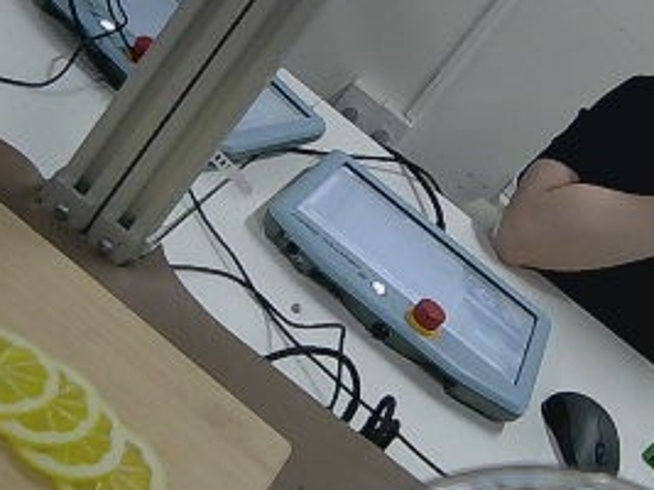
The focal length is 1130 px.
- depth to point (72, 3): 107 cm
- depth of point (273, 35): 60 cm
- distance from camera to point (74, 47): 108 cm
